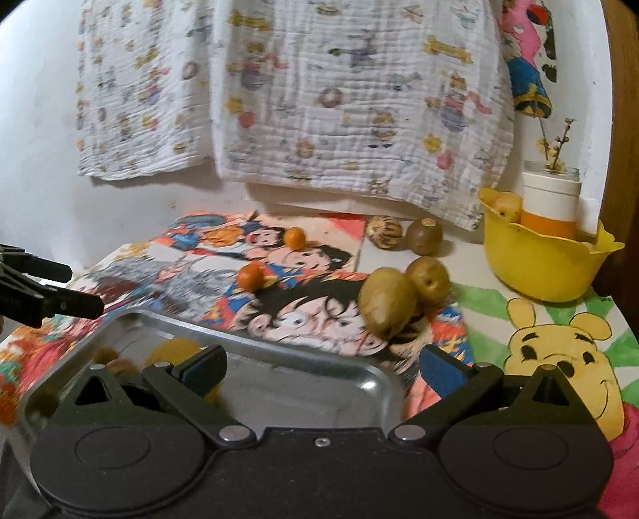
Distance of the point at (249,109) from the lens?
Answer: approximately 39.4 centimeters
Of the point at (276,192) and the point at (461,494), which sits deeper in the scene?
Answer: the point at (276,192)
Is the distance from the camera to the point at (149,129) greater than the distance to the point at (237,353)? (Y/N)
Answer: Y
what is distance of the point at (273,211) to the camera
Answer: approximately 52.7 centimeters
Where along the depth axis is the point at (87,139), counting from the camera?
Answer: approximately 52.8 centimeters
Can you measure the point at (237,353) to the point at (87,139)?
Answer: approximately 73.4 centimeters
